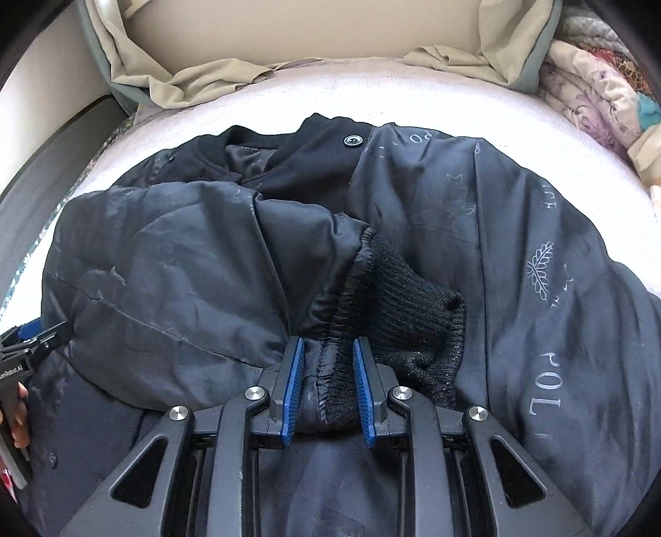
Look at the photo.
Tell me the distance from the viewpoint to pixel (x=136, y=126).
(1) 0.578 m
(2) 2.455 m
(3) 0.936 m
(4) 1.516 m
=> (1)
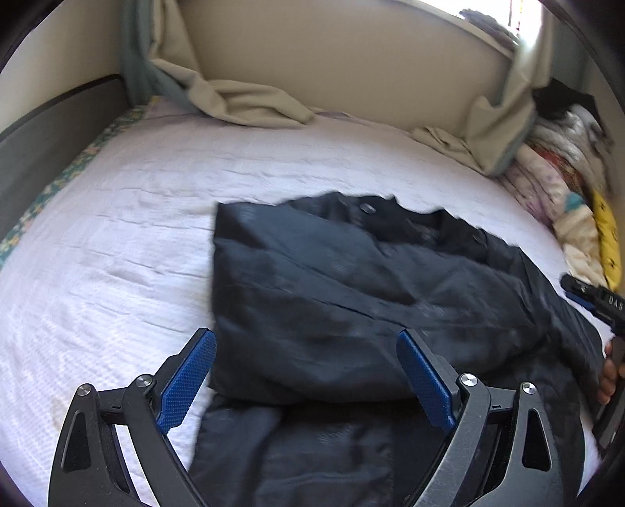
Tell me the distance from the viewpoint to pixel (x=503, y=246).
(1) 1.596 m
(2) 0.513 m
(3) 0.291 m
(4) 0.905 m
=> (3)
